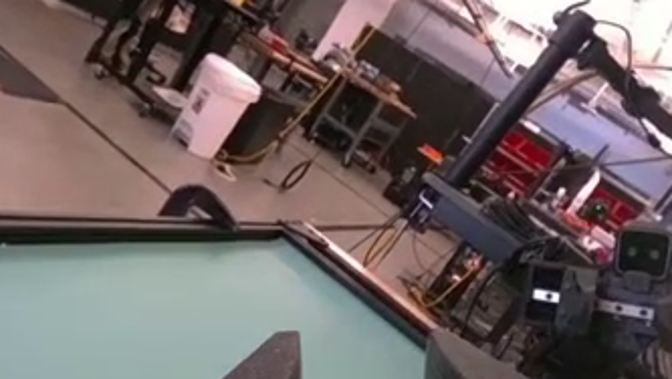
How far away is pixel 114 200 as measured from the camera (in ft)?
9.949

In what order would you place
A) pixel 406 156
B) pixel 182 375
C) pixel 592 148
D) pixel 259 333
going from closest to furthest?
pixel 182 375 < pixel 259 333 < pixel 592 148 < pixel 406 156

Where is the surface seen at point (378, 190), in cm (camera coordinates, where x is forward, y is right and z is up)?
(539.0, 33.8, -1.8)

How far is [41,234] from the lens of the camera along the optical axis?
485 millimetres

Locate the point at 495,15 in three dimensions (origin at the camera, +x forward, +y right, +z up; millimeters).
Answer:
(4778, 1114, 1217)

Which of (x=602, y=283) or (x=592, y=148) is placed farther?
(x=592, y=148)

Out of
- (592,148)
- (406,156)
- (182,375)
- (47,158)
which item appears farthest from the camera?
(406,156)

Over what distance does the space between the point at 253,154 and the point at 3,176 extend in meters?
2.371

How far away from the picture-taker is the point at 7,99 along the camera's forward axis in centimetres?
342.4

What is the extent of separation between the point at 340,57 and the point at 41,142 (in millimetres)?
2611

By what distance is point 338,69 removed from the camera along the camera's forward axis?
5.165 m

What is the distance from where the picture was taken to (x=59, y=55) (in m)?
4.812

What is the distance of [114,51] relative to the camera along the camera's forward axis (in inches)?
198.06

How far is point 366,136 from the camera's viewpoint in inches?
207.74

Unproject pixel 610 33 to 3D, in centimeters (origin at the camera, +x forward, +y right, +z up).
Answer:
(125.6, 50.5, 28.6)

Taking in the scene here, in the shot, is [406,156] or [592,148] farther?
[406,156]

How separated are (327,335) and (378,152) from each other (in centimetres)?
465.5

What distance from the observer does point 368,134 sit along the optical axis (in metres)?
5.270

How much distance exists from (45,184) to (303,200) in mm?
2376

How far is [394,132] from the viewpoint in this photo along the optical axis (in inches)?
205.78

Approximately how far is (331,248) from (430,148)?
4.342 m

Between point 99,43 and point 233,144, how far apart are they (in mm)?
1379

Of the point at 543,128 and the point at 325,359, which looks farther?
the point at 543,128
